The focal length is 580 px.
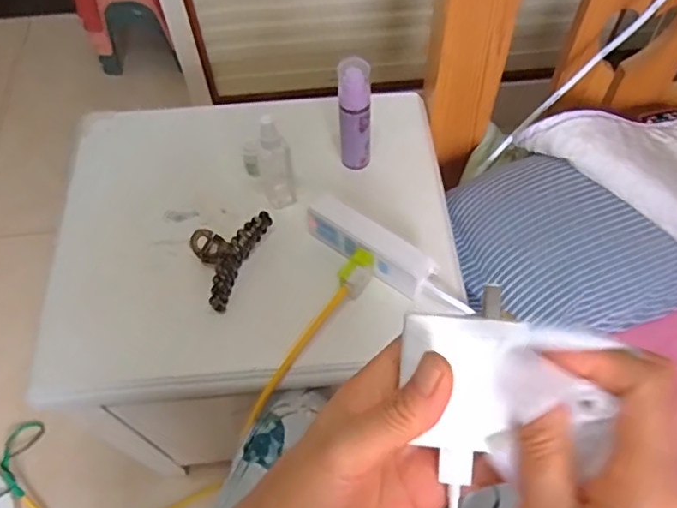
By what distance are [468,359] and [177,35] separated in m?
1.03

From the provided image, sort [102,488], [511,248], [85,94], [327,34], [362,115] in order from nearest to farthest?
[362,115] < [511,248] < [102,488] < [327,34] < [85,94]

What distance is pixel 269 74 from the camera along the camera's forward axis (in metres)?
1.21

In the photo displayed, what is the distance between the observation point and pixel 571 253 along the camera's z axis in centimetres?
73.4

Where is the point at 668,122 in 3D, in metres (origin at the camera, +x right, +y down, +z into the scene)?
(0.455, -0.180, 0.784)

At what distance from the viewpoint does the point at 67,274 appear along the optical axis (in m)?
0.65

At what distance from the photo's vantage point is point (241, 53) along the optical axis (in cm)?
116.8

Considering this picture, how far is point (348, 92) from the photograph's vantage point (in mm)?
641

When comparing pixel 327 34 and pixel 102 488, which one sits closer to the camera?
pixel 102 488

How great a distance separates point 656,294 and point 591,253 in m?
0.10

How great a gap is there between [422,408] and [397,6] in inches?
41.17

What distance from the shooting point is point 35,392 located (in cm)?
60.2

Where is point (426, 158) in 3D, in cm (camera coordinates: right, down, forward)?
(11.4, -12.3, 74.2)

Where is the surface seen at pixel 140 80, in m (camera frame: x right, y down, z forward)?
(-0.495, -0.436, 1.473)

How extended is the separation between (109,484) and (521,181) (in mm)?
900

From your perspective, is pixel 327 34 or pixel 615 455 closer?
pixel 615 455

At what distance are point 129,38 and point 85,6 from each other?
17.0 centimetres

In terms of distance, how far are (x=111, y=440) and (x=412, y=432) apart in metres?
1.01

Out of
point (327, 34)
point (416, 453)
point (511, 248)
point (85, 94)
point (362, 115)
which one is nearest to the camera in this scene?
point (416, 453)

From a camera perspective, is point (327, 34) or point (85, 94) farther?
point (85, 94)

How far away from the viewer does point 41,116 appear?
55.59 inches

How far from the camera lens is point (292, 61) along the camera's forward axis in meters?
1.21

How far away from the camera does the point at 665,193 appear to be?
71.8 centimetres
